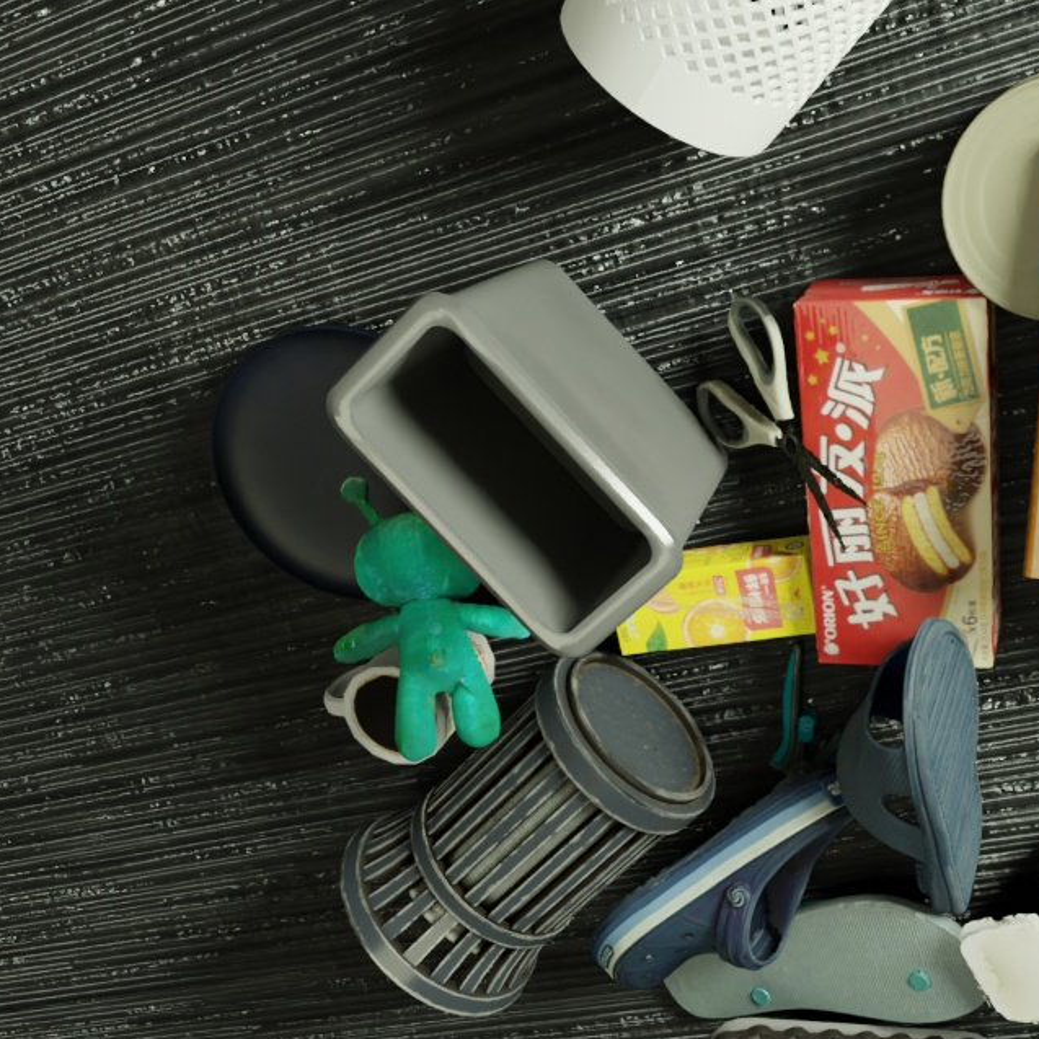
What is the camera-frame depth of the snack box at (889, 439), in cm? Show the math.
Edge pixels: (871, 278), (884, 659)
Actual size across the view ≈ 23.3 cm
Apparent size = √((884 - 871)² + (659 - 278)²) = 381 px
Focal length ≈ 1500 px
Distance from the camera = focal length · actual size / apparent size = 1500 · 23.3 / 381 = 91.7 cm
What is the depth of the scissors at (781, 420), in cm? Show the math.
Edge pixels: (728, 309), (844, 547)
Actual size across the view ≈ 15.9 cm
Apparent size = √((844 - 728)² + (547 - 309)²) = 265 px
Distance from the camera = focal length · actual size / apparent size = 1500 · 15.9 / 265 = 90.0 cm
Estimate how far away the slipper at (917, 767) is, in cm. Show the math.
Edge pixels: (932, 618), (937, 913)
Actual size across the view ≈ 18.6 cm
Apparent size = √((937 - 932)² + (913 - 618)²) = 295 px
Distance from the camera = focal length · actual size / apparent size = 1500 · 18.6 / 295 = 94.6 cm
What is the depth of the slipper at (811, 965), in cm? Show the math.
Edge pixels: (663, 984), (983, 994)
Actual size across the view ≈ 23.2 cm
Apparent size = √((983 - 663)² + (994 - 984)²) = 320 px
Distance from the camera = focal length · actual size / apparent size = 1500 · 23.2 / 320 = 108.8 cm
